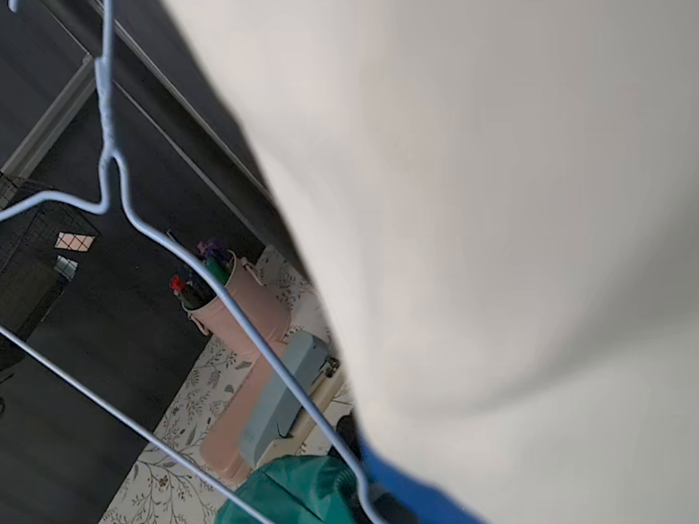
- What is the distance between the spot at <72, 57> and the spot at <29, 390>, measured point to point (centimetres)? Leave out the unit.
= 44
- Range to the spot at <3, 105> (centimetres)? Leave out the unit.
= 62
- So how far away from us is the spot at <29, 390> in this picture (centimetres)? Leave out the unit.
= 66
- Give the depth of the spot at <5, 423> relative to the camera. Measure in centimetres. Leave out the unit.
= 63
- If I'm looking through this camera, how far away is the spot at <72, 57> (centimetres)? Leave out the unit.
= 69
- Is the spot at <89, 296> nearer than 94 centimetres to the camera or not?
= yes
